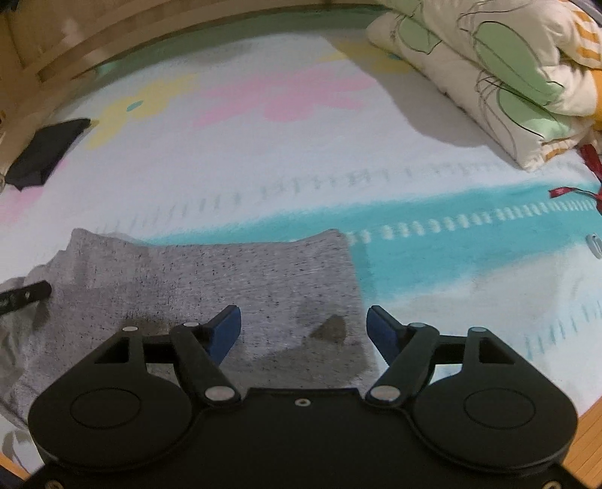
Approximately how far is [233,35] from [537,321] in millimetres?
1040

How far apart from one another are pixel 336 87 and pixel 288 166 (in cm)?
22.5

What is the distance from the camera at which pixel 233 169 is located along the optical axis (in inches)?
11.90

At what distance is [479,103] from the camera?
0.300 metres

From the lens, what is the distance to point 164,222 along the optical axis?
0.871 ft

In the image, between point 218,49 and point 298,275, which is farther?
point 218,49

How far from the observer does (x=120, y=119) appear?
0.438 metres

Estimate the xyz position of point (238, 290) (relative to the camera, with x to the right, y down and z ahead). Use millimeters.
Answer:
(-52, 28, 206)

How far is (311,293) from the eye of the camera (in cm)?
20.2

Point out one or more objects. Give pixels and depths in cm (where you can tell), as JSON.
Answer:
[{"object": "red tag", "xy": [564, 193]}, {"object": "flower-print bed sheet", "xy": [301, 162], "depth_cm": 30.0}, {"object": "folded dark garment", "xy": [45, 151]}]

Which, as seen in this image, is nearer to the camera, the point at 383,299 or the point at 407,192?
the point at 383,299

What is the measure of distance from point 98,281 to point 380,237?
0.878ft

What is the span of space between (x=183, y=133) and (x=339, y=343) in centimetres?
36.4

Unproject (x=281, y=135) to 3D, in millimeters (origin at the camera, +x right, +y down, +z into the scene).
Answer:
(-34, -151, 333)

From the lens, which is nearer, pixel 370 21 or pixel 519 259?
pixel 519 259

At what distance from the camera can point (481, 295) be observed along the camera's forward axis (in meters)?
0.201

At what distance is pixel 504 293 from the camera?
0.655 ft

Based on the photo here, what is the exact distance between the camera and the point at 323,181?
280 millimetres
